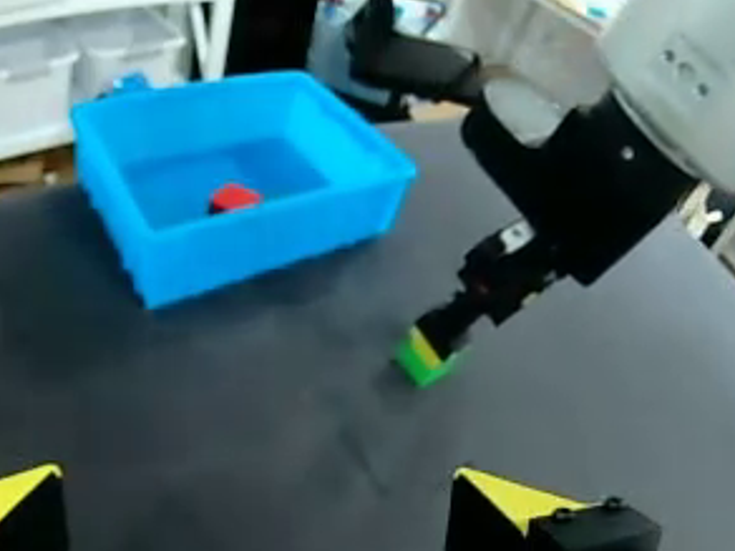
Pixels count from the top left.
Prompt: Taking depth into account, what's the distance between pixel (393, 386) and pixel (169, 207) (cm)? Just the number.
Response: 22.3

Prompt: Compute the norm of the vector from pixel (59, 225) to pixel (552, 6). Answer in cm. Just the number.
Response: 251.3

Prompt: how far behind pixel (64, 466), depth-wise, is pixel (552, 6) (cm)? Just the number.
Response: 197.0

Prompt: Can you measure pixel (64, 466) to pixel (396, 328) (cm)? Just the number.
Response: 24.6

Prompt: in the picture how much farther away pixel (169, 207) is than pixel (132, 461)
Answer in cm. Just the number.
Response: 14.2

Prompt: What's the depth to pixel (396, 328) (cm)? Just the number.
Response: 39.2

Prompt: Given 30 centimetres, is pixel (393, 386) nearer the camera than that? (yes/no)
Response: No

